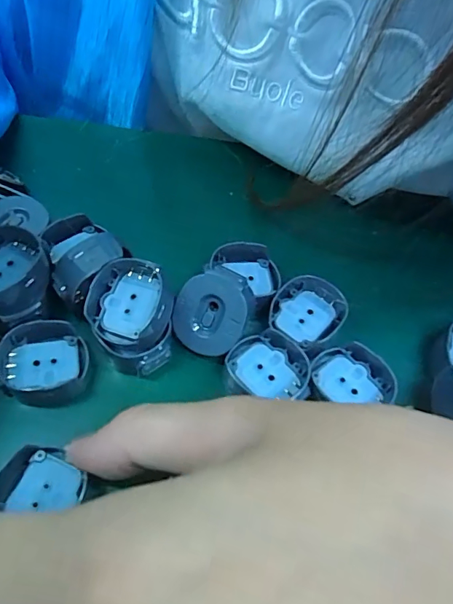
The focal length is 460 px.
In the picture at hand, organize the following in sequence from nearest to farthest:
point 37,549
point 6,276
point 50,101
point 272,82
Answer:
point 37,549
point 6,276
point 272,82
point 50,101

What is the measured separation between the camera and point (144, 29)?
7.24 inches

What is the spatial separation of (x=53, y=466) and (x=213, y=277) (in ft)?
0.248

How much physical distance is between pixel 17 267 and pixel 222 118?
109mm

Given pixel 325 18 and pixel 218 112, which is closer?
pixel 325 18

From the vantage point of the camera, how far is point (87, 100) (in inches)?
9.26

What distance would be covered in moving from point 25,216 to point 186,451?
115 mm

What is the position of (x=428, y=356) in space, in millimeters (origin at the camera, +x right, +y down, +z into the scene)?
(74, 20, 171)

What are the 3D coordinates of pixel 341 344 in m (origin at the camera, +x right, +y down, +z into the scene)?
(0.040, 0.015, 0.162)

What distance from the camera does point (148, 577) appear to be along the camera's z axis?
0.069m

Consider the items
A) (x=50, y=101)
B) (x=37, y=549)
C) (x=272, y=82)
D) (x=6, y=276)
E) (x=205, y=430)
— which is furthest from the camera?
(x=50, y=101)

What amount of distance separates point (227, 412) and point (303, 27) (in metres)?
0.143

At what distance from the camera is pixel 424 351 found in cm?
17.3

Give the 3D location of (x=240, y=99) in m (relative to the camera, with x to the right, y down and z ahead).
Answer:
(0.006, -0.083, 0.191)

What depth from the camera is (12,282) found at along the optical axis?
0.493 feet

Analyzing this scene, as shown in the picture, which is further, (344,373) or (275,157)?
(275,157)

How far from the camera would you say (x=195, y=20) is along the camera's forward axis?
0.179m

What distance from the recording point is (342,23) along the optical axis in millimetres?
161

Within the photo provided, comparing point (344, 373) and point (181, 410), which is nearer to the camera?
point (181, 410)

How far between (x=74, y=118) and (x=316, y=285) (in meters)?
0.165

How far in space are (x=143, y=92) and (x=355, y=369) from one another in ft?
0.500

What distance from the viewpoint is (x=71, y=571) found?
0.071 m

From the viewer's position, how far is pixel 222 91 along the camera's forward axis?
0.193 meters
